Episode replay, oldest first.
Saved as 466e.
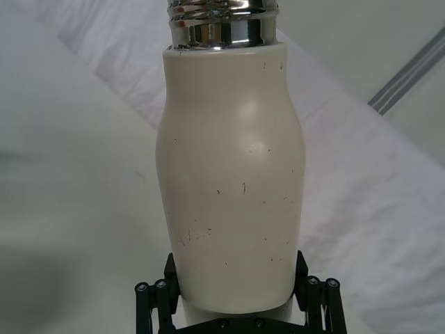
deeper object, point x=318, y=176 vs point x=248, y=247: point x=318, y=176
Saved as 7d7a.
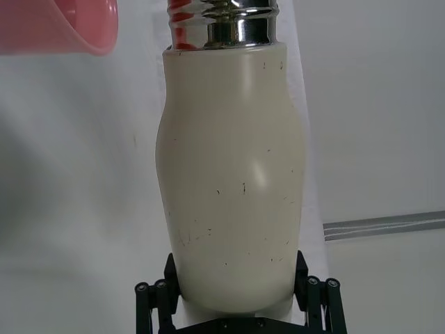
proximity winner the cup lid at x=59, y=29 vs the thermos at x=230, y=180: cup lid
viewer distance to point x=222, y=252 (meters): 0.127
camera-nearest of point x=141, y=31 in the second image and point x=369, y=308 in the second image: point x=141, y=31 in the second image
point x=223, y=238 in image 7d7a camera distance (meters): 0.123
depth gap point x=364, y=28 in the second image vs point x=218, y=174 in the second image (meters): 0.602
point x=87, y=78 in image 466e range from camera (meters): 0.583
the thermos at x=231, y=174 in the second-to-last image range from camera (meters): 0.107
